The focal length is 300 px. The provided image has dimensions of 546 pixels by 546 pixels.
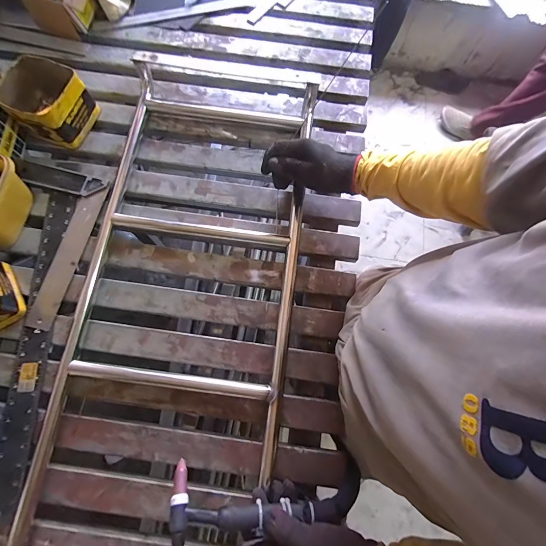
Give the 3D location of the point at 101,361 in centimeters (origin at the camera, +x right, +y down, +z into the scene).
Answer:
(-28.5, 14.7, 50.0)

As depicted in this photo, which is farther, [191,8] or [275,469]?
[191,8]

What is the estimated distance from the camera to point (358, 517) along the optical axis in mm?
1106

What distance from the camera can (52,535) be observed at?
0.453 meters

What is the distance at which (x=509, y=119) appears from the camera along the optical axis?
4.871 feet

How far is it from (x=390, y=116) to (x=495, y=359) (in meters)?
1.938

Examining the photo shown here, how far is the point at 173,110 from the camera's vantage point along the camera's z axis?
63.9 centimetres

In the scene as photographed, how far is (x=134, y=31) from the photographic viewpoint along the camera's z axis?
711 millimetres

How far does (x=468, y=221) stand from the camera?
0.399m

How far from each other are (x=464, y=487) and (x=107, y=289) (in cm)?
55.5

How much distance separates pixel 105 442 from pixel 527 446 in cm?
54.4

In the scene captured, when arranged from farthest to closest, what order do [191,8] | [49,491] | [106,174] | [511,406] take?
1. [191,8]
2. [106,174]
3. [49,491]
4. [511,406]

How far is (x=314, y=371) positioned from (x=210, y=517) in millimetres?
246

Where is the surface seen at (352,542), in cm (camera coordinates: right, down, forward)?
(10.3, 34.9, 39.1)

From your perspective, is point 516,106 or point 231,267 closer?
point 231,267

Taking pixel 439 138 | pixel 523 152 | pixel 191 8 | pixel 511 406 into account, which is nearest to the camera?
pixel 511 406

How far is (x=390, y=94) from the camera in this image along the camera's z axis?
1.829m

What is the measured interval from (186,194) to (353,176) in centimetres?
32.5

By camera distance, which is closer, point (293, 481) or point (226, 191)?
point (293, 481)

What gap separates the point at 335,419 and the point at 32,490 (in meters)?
0.480

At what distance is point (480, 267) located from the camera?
29.2 centimetres

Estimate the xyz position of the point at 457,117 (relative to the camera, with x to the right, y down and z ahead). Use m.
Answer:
(1.035, -0.875, 1.697)

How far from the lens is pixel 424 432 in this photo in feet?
0.763
